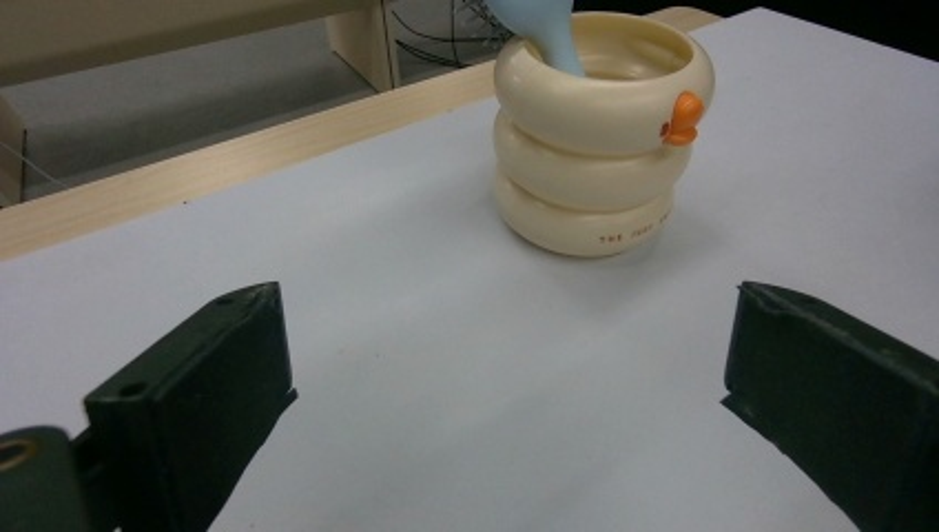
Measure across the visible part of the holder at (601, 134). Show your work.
Real span: about 9.4 cm
Edge pixels: (494, 134), (696, 134)
Apparent span = 696 - 494 = 202 px
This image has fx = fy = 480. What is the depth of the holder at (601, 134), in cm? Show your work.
Distance from the camera = focal length * real span / apparent span = 480 * 9.4 / 202 = 22.3 cm
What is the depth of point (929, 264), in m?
0.27
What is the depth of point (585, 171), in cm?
22.2
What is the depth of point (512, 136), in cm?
23.7
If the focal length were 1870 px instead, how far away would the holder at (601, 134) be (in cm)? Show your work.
Distance from the camera = focal length * real span / apparent span = 1870 * 9.4 / 202 = 87.0 cm
